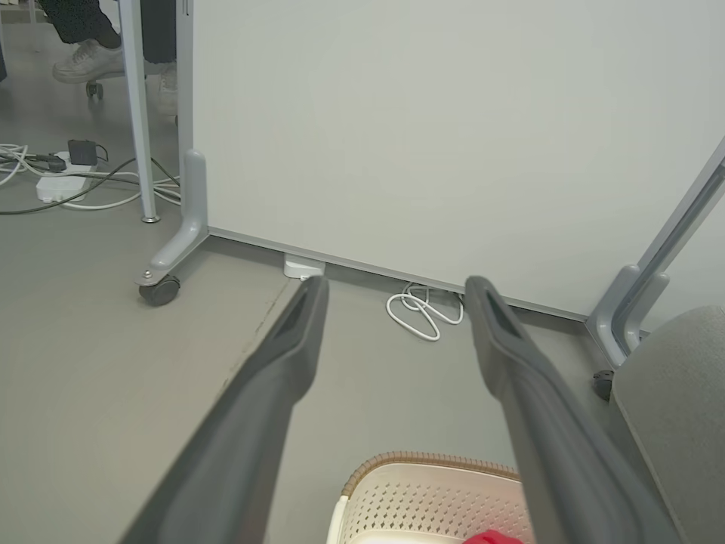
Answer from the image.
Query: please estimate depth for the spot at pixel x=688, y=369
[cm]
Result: The spot at pixel x=688, y=369 sits about 45.5 centimetres away.
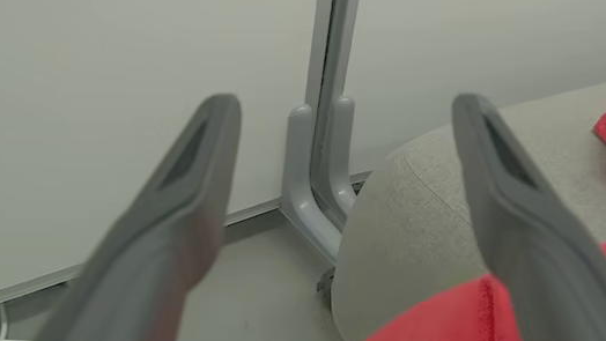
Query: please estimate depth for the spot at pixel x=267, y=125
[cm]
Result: The spot at pixel x=267, y=125 sits about 81.8 centimetres away.
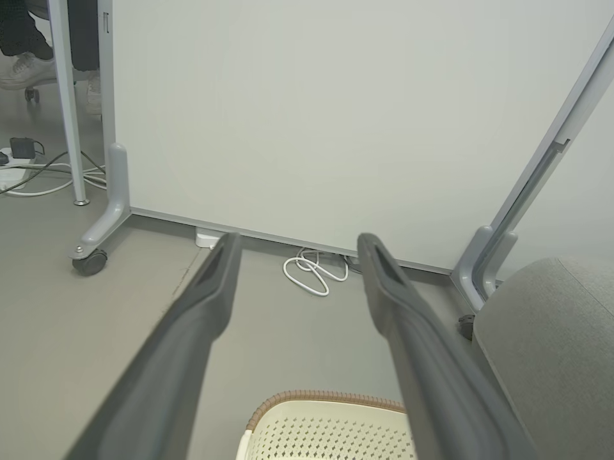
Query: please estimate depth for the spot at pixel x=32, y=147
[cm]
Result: The spot at pixel x=32, y=147 sits about 100.2 centimetres away.
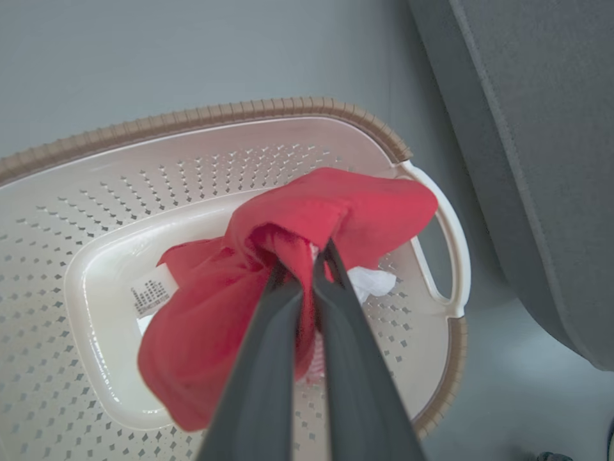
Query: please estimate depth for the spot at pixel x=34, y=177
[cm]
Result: The spot at pixel x=34, y=177 sits about 17.0 centimetres away.
